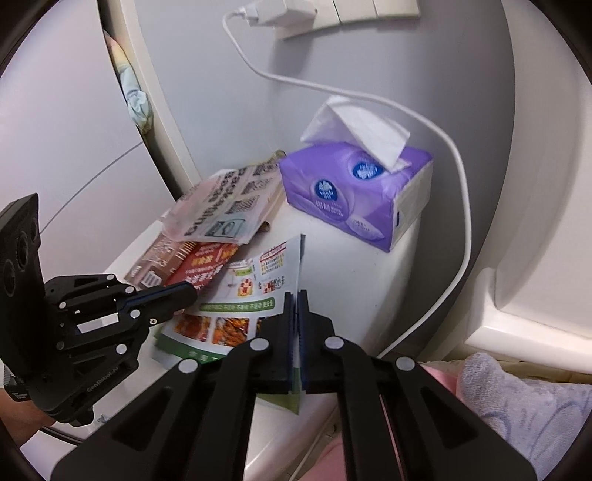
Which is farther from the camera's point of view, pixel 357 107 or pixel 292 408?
pixel 357 107

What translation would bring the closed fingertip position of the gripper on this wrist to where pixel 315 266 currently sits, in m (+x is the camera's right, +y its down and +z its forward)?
(0.016, -0.019, 0.066)

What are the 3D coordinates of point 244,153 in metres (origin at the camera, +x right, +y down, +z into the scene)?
(-0.092, -0.166, 0.379)

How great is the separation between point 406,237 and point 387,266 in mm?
42

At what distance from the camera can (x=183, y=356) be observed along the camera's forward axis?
0.153m

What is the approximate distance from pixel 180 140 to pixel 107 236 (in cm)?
28.0

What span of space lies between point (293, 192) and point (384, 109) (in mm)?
138

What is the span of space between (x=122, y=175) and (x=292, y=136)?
0.392m

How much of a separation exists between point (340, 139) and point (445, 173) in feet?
0.419

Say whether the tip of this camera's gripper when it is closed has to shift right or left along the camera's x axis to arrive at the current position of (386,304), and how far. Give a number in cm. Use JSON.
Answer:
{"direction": "right", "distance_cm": 7.5}

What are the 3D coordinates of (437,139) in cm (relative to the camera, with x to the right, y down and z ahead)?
(14.9, -11.2, 18.5)

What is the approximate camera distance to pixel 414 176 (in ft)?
0.524

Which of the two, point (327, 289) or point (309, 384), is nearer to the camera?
point (309, 384)

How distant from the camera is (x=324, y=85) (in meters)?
0.217

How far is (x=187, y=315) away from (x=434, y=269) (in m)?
0.335

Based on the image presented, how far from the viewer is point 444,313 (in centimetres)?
34.7

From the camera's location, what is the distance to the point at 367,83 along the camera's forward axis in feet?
0.619

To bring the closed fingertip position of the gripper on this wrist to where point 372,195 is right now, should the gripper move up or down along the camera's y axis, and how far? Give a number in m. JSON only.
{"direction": "up", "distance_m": 0.074}

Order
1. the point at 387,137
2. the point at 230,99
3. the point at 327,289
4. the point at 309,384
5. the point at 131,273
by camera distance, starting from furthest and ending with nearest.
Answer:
the point at 230,99 → the point at 131,273 → the point at 327,289 → the point at 387,137 → the point at 309,384

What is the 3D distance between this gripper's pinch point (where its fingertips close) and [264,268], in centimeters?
5.5

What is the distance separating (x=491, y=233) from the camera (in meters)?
0.171

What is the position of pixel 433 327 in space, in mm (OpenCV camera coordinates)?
(287, 170, 389)

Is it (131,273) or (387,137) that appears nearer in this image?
(387,137)

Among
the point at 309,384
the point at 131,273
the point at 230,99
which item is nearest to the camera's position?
the point at 309,384

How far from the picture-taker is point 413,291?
0.366m

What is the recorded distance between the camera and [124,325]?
0.331 feet

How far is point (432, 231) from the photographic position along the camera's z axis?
26.5cm
